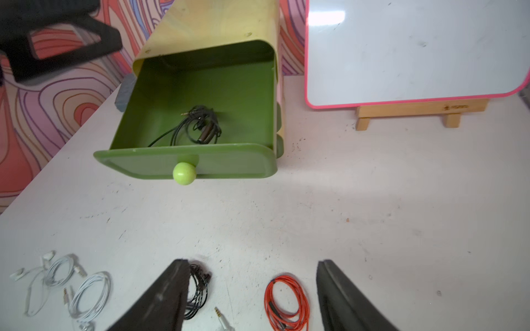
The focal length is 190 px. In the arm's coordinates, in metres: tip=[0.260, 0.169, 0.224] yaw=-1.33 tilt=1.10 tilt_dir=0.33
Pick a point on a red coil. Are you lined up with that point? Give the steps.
Red coil: at (286, 301)
Where the gripper would land, going straight down: (281, 296)
Offset right in the picture: about 0.007 m
Offset up in the picture: about -0.006 m
Picture right, in the arm's axes = (cos(yaw), sin(yaw)) = (cos(-1.33), sin(-1.33)) = (0.238, -0.971)
Picture up, in the arm's axes = (-sin(yaw), cos(yaw)) = (0.971, 0.238)
Move = offset right * picture right + offset up * picture up = 0.007 * (0.238, -0.971) + (-0.006) * (0.971, 0.238) = (-0.004, -0.008) m
Target = tip + move = (0.260, 0.169) + (-0.004, -0.008) = (0.256, 0.161) m
Length of the move = sqrt((-0.004)^2 + (-0.008)^2) = 0.009 m
Lined up (within 0.02 m)? 0.009 < 0.02, so yes
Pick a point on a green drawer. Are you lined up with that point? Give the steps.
Green drawer: at (229, 167)
Where the gripper would land, going straight down: (281, 296)
Offset right in the picture: about -0.039 m
Offset up in the picture: about 0.101 m
Picture right, in the arm's axes = (cos(yaw), sin(yaw)) = (cos(-1.33), sin(-1.33)) = (0.238, -0.971)
Picture up, in the arm's axes = (-sin(yaw), cos(yaw)) = (0.971, 0.238)
Move = offset right * picture right + offset up * picture up = -0.039 * (0.238, -0.971) + 0.101 * (0.971, 0.238) = (0.089, 0.062) m
Target = tip + move = (0.260, 0.169) + (0.089, 0.062) = (0.349, 0.231) m
Length of the move = sqrt(0.089^2 + 0.062^2) = 0.108 m
Lined up (within 0.02 m)? 0.108 >= 0.02, so no
